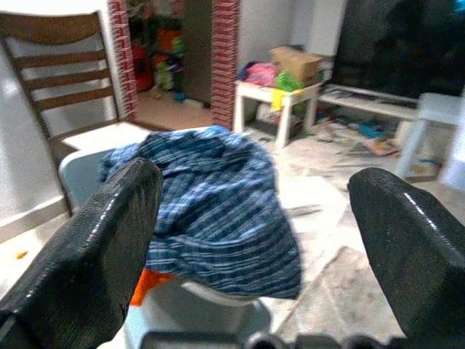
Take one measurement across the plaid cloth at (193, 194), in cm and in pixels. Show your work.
Real size ≈ 21.8 cm
Edges: (175, 132), (222, 290)
Size in the image = √((222 − 175)² + (290 − 132)²) = 165 px
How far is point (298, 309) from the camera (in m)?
1.00
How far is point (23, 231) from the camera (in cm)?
124.4
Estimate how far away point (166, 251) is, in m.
0.36
